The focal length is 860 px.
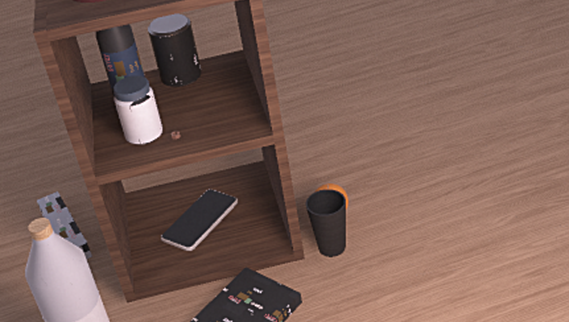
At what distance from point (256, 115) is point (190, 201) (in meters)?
0.332

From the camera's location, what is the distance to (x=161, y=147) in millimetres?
1376

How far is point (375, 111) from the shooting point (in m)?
1.856

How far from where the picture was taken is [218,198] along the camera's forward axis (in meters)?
1.654

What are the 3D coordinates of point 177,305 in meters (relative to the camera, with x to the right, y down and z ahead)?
(-0.183, 0.247, 1.483)

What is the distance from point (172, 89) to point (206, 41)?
71.1 centimetres

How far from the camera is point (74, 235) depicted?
5.279 ft

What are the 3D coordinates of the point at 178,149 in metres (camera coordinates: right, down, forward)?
(-0.167, -0.018, 1.364)

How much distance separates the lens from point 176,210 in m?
1.656

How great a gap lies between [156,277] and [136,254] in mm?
79

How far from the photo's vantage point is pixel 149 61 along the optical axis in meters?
2.157

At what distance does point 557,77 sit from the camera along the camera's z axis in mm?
1866

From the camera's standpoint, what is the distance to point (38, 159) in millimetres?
1884

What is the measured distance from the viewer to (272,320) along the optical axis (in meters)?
1.398

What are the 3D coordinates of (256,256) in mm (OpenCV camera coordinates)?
(-49, 168, 1526)
